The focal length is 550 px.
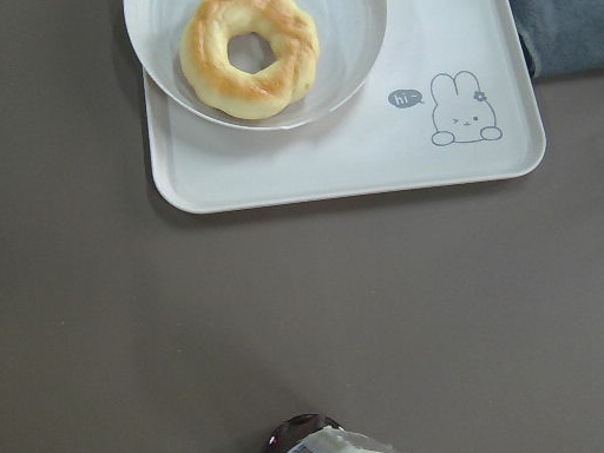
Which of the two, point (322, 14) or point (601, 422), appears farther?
point (322, 14)

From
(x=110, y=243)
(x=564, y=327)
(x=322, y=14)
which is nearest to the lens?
(x=110, y=243)

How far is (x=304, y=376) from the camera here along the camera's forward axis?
14.90 inches

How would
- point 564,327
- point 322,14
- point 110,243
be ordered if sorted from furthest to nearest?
point 322,14
point 564,327
point 110,243

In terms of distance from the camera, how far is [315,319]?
0.390 meters

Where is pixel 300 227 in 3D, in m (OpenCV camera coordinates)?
(-0.001, 0.000, 0.406)

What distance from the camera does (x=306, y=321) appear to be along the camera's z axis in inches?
15.29

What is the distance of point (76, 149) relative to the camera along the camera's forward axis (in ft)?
1.306

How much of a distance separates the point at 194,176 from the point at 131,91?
0.272ft

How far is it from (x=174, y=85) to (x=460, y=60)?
235 millimetres

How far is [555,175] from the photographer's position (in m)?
0.445

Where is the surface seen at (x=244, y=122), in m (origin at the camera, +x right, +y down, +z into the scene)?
(-0.044, -0.079, 0.417)

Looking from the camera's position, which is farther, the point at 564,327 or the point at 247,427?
the point at 564,327

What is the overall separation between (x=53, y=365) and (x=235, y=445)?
0.432 feet

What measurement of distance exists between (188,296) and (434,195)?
20.2 cm

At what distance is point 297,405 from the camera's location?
1.224 feet

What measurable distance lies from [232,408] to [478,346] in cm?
18.1

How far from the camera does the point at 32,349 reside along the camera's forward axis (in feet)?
1.180

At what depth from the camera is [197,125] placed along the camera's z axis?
413 millimetres

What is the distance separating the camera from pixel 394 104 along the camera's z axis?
44.1 centimetres

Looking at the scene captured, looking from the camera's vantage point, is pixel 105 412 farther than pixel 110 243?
No

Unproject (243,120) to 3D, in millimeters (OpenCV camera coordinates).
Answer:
(-44, -80, 417)

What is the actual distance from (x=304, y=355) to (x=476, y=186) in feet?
0.617
